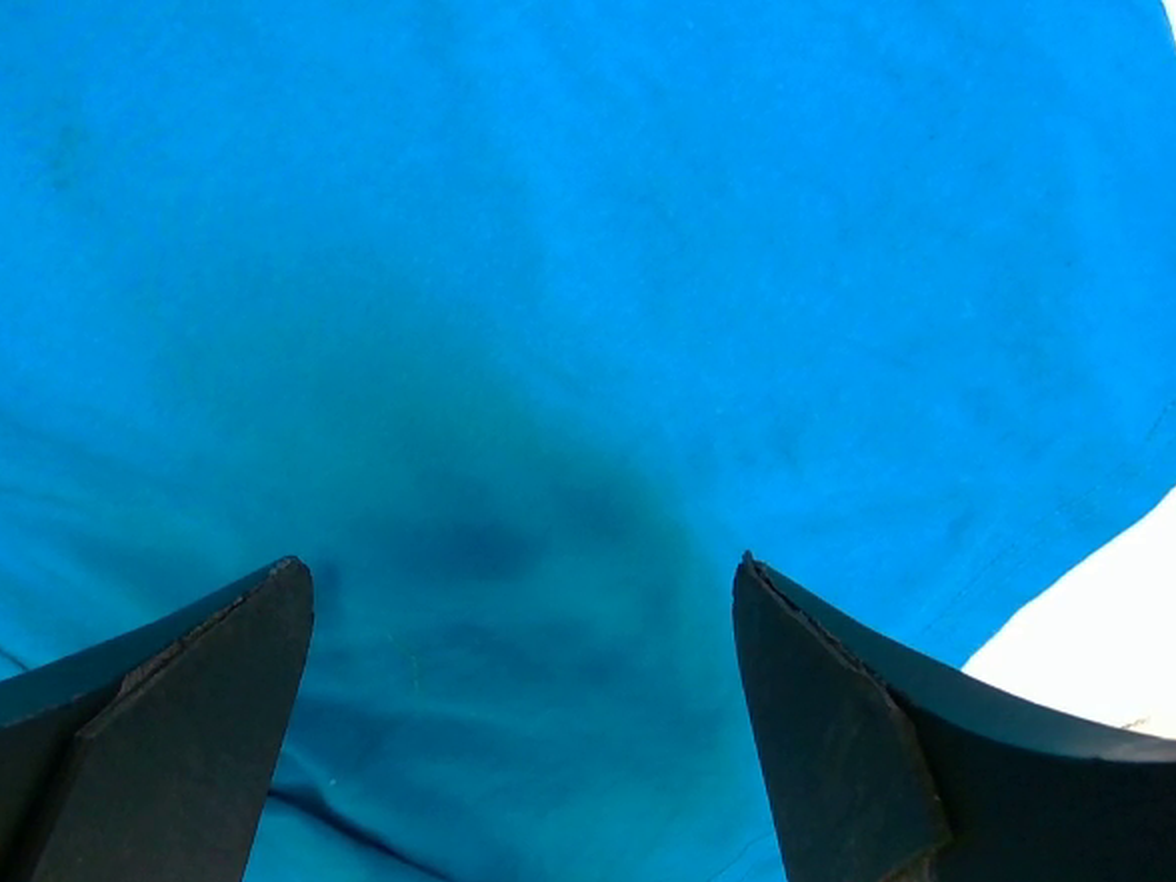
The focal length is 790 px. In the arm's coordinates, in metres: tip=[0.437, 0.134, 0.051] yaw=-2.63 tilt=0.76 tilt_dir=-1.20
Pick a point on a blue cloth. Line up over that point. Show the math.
Blue cloth: at (535, 309)
Where the gripper would land: (508, 544)
Offset right in the picture ≈ 0.006 m
Offset up in the picture ≈ 0.053 m
Picture right, in the arm's axes = (cos(yaw), sin(yaw)) = (cos(-2.63), sin(-2.63)) = (-0.872, -0.490)
Picture up, in the arm's axes = (-sin(yaw), cos(yaw)) = (0.490, -0.872)
Move = offset right × picture right + offset up × picture up = 0.006 × (-0.872, -0.490) + 0.053 × (0.490, -0.872) = (0.021, -0.049) m
Target = tip + move = (0.437, 0.134) + (0.021, -0.049) = (0.458, 0.085) m
Distance to move = √(0.021² + (-0.049)²) = 0.053 m
Lined up to begin with (within 0.02 m)? 0.053 ≥ 0.02, so no
